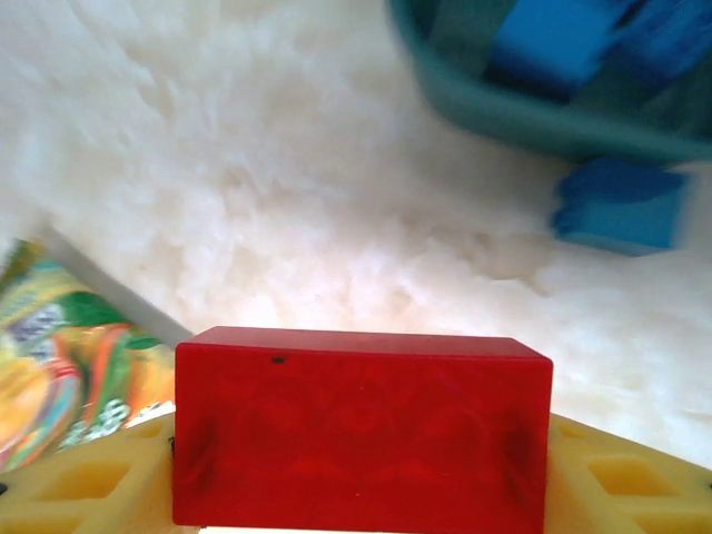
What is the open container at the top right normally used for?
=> It is normally used for holding or storing things.
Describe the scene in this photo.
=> A gripper with yellow fingers holds a red block above a pale, mottled surface. At the top right is a dark teal container with blue blocks inside, and another blue block sits just outside it. A colourful printed packet lies at the left edge.
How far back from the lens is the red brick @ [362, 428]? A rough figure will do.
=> around 71mm
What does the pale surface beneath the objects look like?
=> It is whitish with a mottled, marble-like pattern of faint beige patches.
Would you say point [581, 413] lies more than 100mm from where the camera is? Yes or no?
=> yes
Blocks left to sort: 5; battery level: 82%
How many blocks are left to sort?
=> 5 blocks
